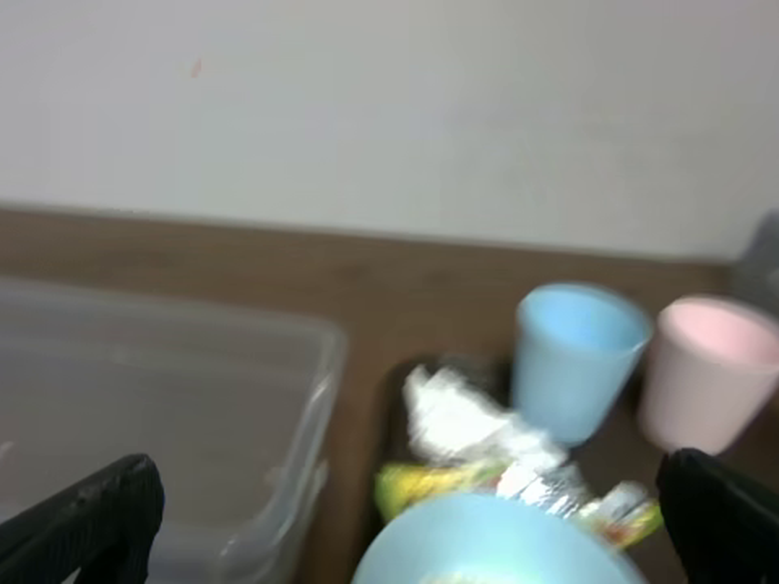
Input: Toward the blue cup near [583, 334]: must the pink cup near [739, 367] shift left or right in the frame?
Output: Left
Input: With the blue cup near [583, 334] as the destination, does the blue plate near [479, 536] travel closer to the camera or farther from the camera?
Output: Farther
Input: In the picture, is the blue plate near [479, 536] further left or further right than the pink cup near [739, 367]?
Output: Left
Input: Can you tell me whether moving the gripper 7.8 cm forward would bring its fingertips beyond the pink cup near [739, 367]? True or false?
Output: False
